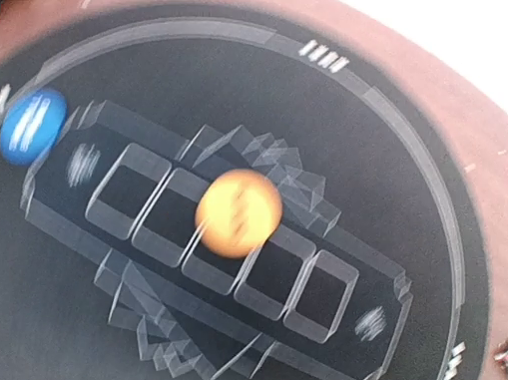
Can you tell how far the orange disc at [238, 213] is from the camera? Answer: Estimated at 21.1cm.
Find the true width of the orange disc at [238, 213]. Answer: I'd say 5.0cm.
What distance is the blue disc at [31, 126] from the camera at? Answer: Looks like 21.1cm.
